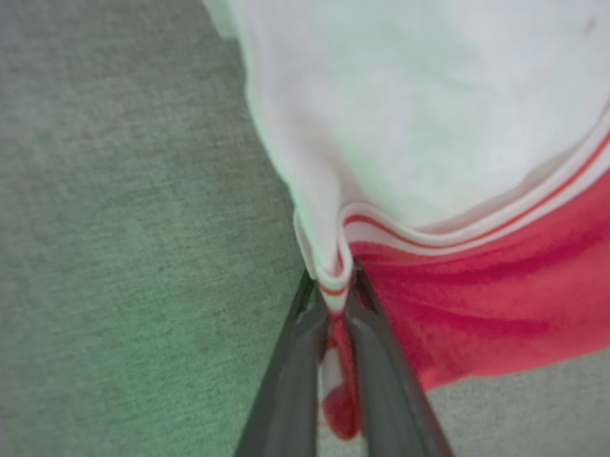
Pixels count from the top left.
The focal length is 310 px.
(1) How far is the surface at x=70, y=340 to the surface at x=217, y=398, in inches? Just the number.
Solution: 1.8
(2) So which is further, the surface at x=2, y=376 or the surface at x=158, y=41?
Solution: surface at x=2, y=376
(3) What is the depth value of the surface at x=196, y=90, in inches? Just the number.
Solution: 3.1
